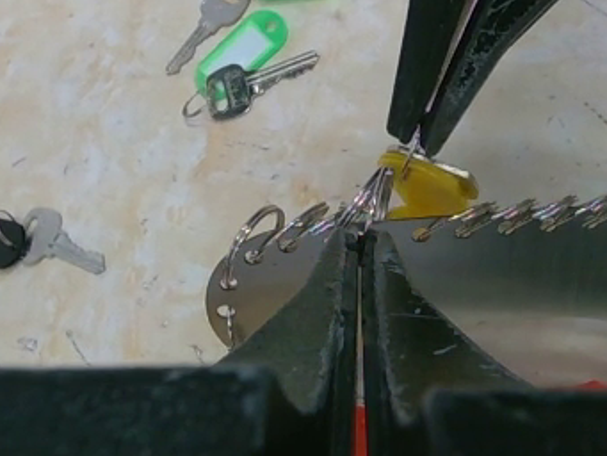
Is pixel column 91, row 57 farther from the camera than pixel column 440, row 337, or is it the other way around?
pixel column 91, row 57
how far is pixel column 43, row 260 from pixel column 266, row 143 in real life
11.1cm
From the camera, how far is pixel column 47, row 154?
33.6cm
